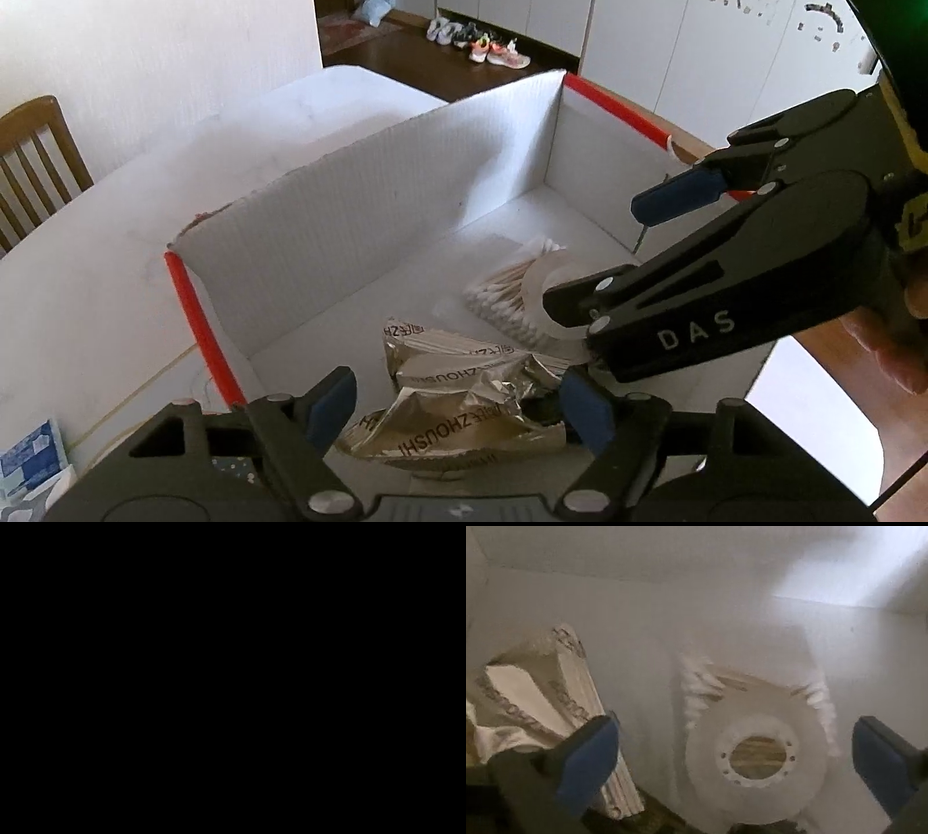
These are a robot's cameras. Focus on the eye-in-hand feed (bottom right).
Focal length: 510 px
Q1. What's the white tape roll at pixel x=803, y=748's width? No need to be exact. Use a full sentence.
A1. A grasp on the white tape roll at pixel x=803, y=748 requires a jaw opening of about 6 cm.

